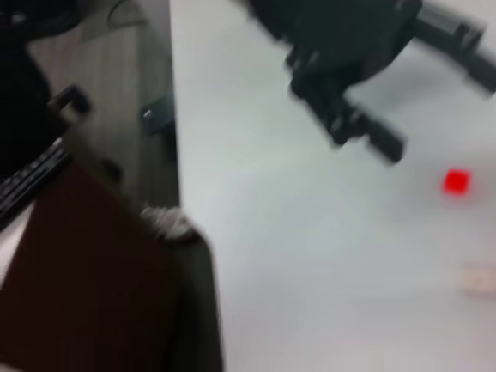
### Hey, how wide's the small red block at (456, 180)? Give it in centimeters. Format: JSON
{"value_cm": 1.7}

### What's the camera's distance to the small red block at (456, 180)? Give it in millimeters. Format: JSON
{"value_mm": 395}

